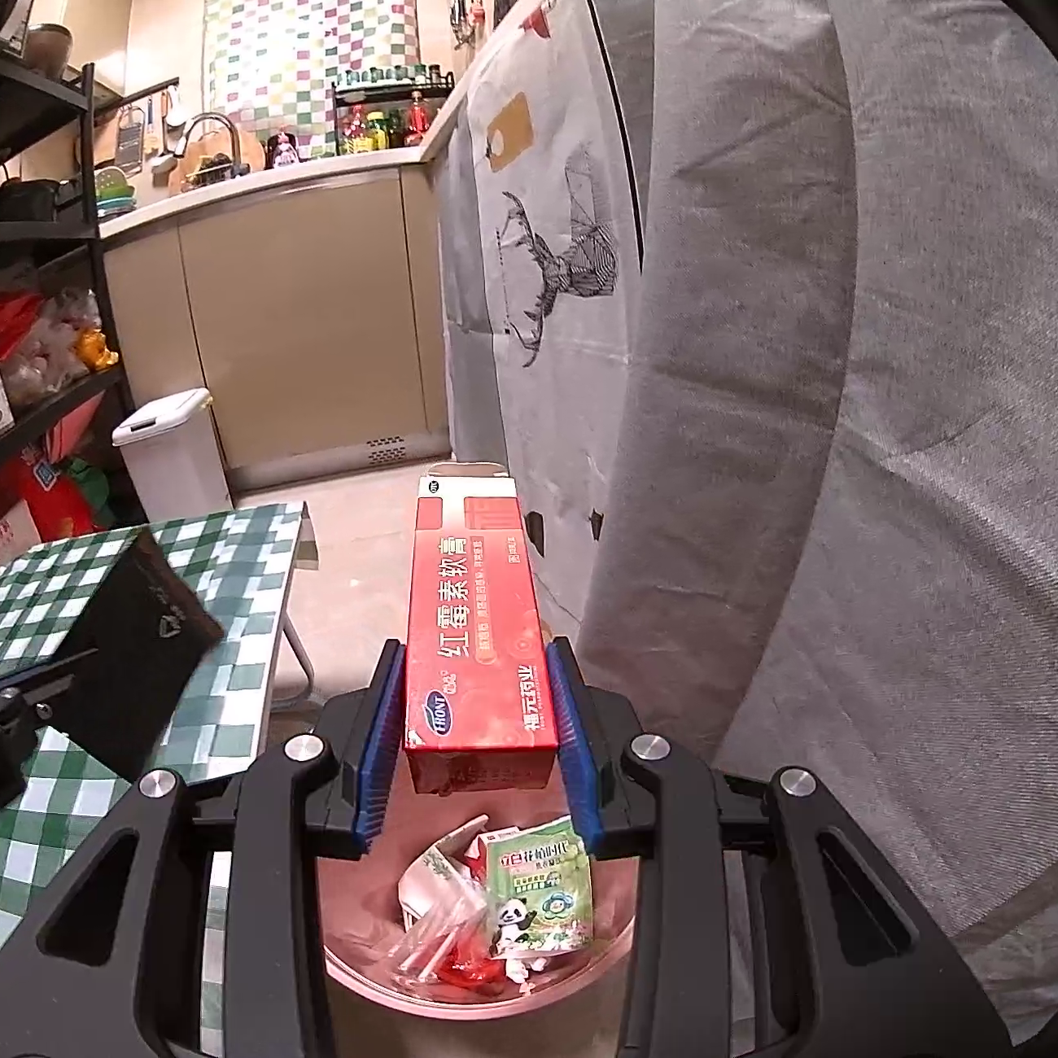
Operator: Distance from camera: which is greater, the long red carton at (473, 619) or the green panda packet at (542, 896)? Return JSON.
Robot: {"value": "green panda packet"}
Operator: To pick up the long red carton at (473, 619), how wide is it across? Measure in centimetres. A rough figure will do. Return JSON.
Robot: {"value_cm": 3}
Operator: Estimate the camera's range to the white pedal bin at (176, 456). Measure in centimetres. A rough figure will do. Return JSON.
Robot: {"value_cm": 93}
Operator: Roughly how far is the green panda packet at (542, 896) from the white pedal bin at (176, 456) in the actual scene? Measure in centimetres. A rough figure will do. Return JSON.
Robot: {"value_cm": 103}
